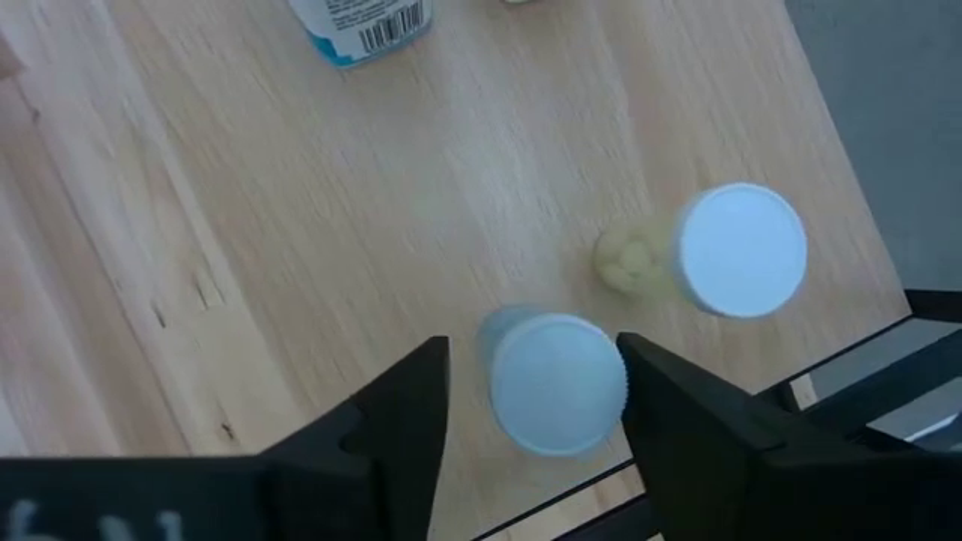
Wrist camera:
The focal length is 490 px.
Input: How far does the white cap at column 740, row 241 lie from the point of view of this shot? (in cm) Roughly is fine. Use a full sentence.
Output: Relative to the camera, the white cap at column 740, row 241 sits at a depth of 10 cm.
Input: Tell me if the white cap at column 740, row 241 would slide into a 1 cm opening without touching the sides. Return a boolean.
Output: false
